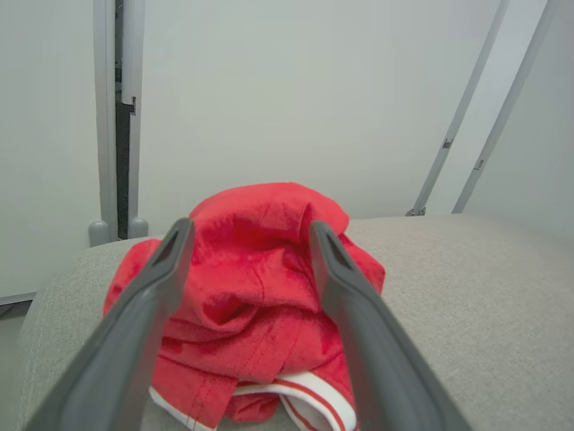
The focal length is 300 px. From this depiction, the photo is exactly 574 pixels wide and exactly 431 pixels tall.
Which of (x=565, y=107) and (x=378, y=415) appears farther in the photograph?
(x=565, y=107)

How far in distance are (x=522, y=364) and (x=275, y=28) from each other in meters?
0.666

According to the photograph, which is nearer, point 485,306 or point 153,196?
point 485,306

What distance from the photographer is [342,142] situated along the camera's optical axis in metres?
0.869

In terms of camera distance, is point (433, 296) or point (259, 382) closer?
point (259, 382)

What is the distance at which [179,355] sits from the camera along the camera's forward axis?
16.9 cm

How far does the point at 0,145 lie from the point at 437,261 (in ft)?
2.390

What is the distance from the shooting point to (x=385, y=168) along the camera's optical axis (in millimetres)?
1040

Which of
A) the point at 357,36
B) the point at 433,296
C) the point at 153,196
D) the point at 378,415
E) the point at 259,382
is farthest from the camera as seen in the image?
the point at 357,36

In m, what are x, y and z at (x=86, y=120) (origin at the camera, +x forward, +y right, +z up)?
(0.490, -0.364, 0.174)

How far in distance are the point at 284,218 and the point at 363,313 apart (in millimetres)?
114

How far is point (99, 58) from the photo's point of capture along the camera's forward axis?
46.3cm

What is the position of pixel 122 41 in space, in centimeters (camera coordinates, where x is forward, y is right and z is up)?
(47.2, -28.5, 30.5)

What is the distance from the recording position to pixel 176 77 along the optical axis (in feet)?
1.785

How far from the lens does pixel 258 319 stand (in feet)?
0.577

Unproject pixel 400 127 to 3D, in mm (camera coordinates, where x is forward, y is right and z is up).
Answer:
(977, 359, 281)

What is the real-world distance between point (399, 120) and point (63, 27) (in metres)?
0.891

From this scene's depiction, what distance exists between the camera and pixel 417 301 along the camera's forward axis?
0.354 m

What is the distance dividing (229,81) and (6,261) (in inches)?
22.95

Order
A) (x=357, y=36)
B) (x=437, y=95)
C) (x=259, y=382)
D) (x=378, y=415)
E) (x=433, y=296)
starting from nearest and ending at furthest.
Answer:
(x=378, y=415)
(x=259, y=382)
(x=433, y=296)
(x=357, y=36)
(x=437, y=95)

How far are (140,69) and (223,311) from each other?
52.6 centimetres

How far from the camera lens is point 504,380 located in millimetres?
273

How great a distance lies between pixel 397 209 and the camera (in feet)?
3.962
